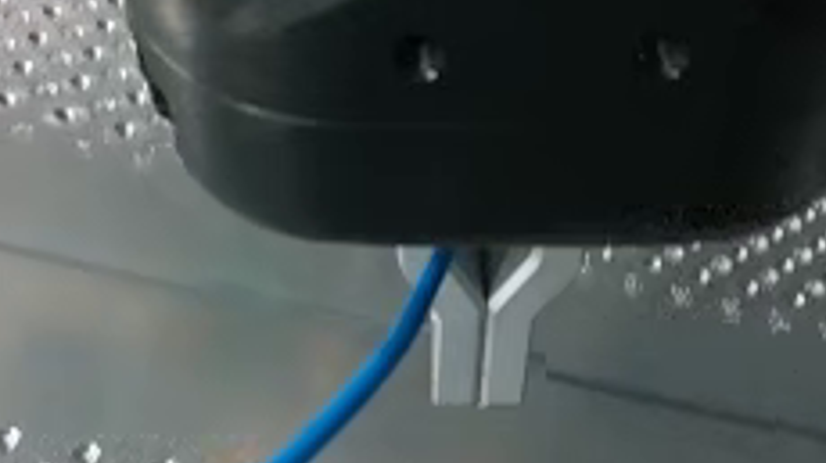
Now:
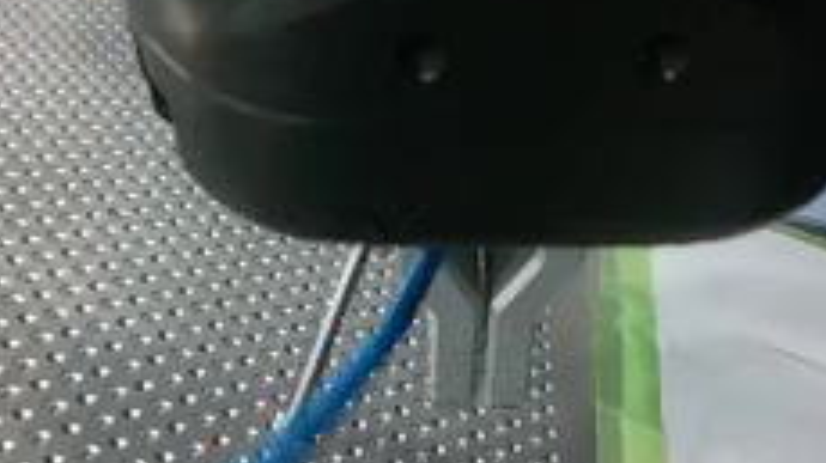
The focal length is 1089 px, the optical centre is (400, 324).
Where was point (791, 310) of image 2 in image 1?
out of view
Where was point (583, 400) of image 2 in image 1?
out of view
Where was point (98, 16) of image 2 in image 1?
out of view
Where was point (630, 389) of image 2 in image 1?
out of view
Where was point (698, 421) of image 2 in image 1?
out of view
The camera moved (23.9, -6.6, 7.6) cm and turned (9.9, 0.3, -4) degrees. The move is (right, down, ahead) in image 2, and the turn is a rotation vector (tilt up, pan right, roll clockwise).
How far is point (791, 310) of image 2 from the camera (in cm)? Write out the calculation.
Same point in image 1: out of view, so can't triangulate
Depth: about 79.4 cm
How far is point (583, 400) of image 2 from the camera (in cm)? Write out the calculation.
Same point in image 1: out of view, so can't triangulate
Depth: about 59.8 cm
